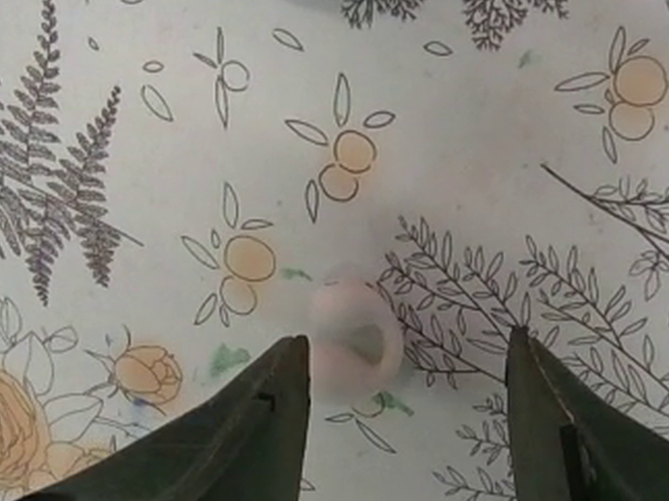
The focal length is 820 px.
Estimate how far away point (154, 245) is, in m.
0.20
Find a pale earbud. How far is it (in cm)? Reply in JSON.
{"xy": [346, 309], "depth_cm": 18.2}
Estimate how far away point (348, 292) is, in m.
0.18
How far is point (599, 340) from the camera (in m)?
0.17
